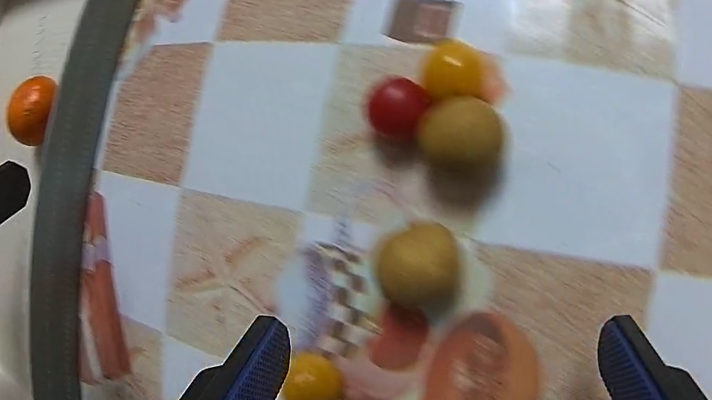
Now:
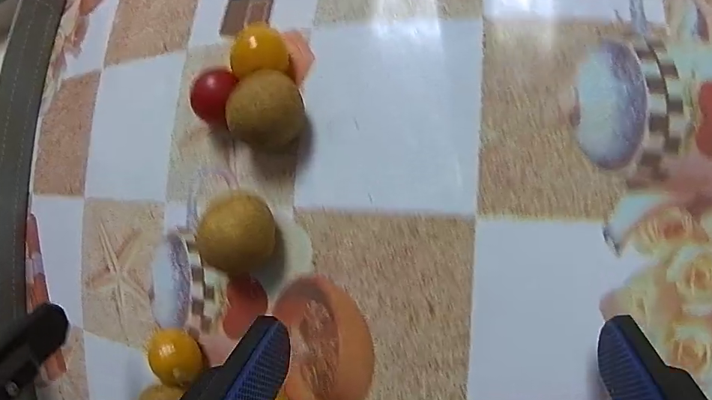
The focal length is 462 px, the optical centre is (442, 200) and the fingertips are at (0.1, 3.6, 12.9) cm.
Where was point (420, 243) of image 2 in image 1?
[602, 290]
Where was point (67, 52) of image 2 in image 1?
[160, 14]
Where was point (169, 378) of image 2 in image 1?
out of view
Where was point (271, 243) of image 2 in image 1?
[450, 276]
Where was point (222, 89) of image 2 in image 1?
[412, 105]
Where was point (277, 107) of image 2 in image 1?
[491, 140]
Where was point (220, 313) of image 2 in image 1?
[369, 340]
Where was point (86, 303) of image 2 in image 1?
[174, 306]
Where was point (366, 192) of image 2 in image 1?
[558, 236]
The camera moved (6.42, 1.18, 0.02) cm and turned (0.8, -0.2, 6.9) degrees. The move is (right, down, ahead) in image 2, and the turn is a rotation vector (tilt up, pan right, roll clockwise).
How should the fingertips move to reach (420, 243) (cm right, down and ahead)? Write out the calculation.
In image 1: (602, 290)
Lens distortion: small
Corrected for the turn = (602, 290) rotated by (-0.8, 0.2, -6.9) degrees = (614, 277)
Parallax in x = 614 - 420 = 194 px
Pixels from centre = 614 - 442 = 172 px
Depth = (focal length · move right - pixels from centre · move ahead) / parallax = (462 · 6.42 - 172 · 0.02) / 194 = (2966.04 - 3.44) / 194 = 2962.6 / 194 = 15.3 cm
Right of the camera = (x - centre x) · depth / focal length = (420 - 442) · 15.3 / 462 = -0.7 cm
Down from the camera = (y - centre y) · depth / focal length = (243 - 200) · 15.3 / 462 = 1.4 cm
From the fingertips = (right, down, depth) - fingertips = (-0.7, 1.4, 15.3) - (0.1, 3.6, 12.9) = (-0.8, -2.2, 2.4) cm
Would the fingertips close on that exact spot? no
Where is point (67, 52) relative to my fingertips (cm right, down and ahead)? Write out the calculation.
In image 1: (160, 14)
Lens distortion: too large to triangulate
Estimated depth ≈ 19.3 cm
Right of the camera ≈ -21.9 cm
Down from the camera ≈ -8.7 cm
From the fingertips = (right, down, depth) - fingertips = (-21.9, -8.7, 19.3) - (0.1, 3.6, 12.9) = (-22.0, -12.3, 6.4) cm
Would the fingertips close on that exact spot? no
